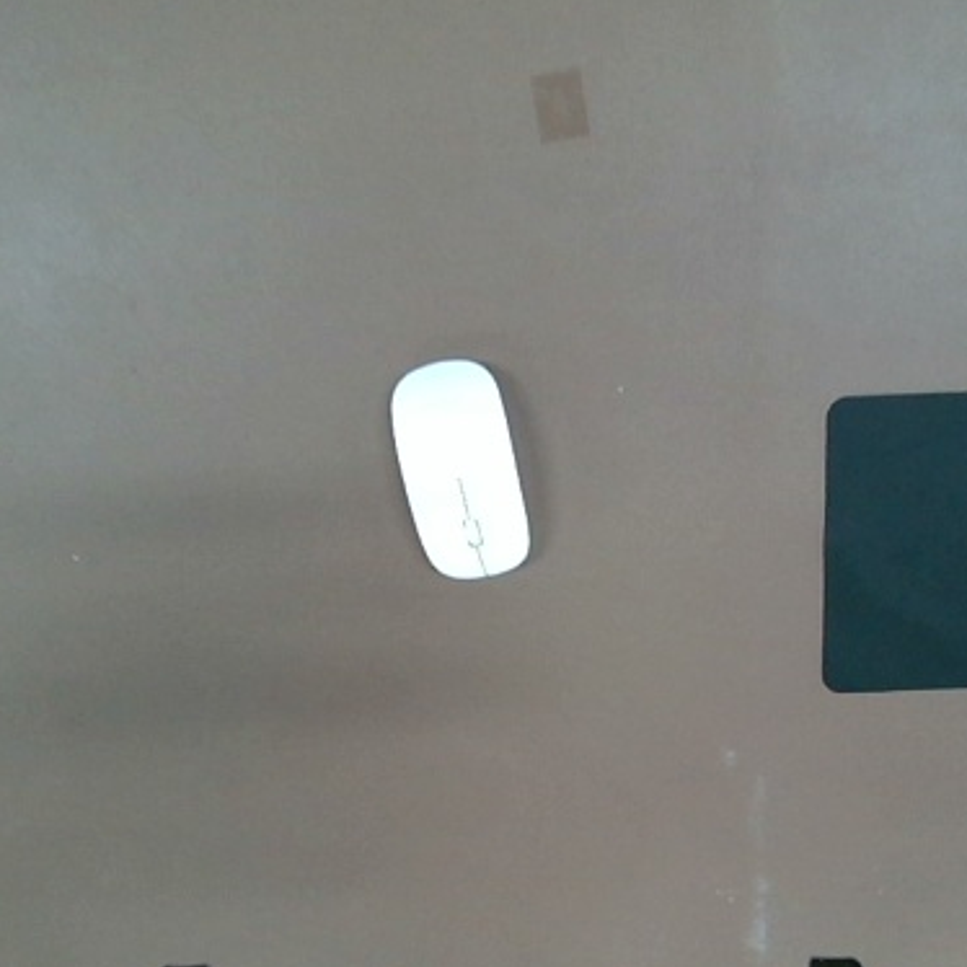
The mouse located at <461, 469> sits 51.2 centimetres from the camera.
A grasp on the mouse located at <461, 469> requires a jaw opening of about 5.9 centimetres.
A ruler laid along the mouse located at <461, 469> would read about 11.4 centimetres.
